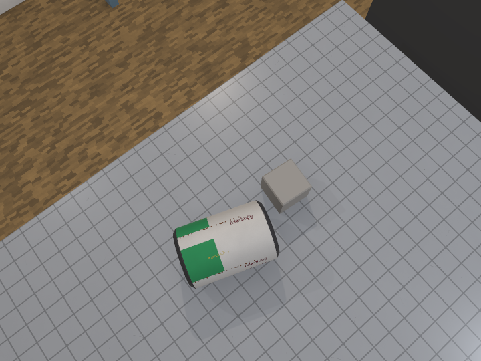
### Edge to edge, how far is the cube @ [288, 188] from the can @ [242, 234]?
2.0 cm.

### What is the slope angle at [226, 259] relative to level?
36°.

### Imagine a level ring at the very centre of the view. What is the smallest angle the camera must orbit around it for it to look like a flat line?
72°.

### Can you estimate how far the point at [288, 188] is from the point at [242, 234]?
8.9 cm.

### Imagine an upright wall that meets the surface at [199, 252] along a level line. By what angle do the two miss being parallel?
82°.

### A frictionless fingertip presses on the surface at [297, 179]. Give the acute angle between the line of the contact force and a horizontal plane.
90°.

